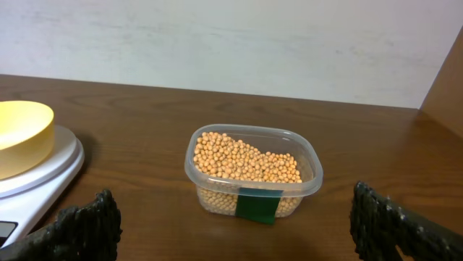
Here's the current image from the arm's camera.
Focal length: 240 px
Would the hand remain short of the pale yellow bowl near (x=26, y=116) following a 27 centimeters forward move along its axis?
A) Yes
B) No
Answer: B) No
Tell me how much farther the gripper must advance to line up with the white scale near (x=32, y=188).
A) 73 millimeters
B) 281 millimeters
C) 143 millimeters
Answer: C) 143 millimeters
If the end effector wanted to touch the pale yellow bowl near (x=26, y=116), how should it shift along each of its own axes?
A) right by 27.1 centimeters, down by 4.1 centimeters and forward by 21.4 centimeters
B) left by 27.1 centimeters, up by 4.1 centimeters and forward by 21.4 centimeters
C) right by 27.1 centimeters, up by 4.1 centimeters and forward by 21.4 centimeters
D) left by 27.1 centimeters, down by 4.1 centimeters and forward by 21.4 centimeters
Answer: D) left by 27.1 centimeters, down by 4.1 centimeters and forward by 21.4 centimeters
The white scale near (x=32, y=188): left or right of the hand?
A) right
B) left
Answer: B) left
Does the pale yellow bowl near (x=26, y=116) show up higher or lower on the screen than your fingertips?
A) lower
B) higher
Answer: B) higher
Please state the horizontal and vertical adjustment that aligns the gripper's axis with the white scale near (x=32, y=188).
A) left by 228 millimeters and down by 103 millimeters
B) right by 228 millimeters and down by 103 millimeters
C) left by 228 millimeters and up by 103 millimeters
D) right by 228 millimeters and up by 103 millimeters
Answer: A) left by 228 millimeters and down by 103 millimeters
